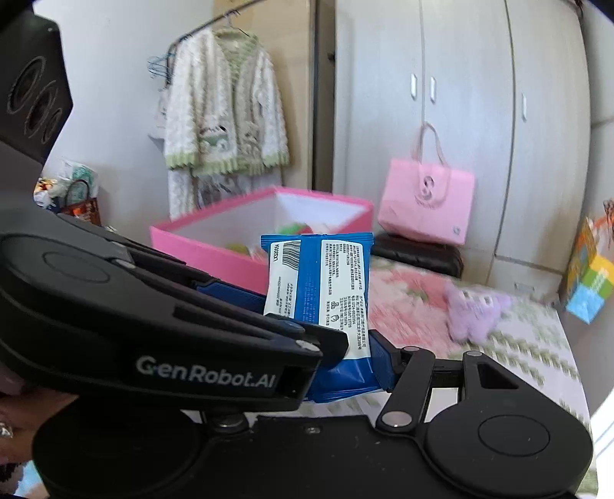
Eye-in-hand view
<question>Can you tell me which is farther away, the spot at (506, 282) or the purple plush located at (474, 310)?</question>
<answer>spot at (506, 282)</answer>
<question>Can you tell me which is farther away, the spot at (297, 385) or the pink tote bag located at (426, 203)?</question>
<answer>pink tote bag located at (426, 203)</answer>
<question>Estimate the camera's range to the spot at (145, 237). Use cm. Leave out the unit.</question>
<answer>143.7</answer>
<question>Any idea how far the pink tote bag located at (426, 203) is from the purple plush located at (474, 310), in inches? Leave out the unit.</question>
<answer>26.4</answer>
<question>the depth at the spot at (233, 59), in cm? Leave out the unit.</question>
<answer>90.1</answer>
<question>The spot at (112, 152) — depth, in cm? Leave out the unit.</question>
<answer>111.1</answer>
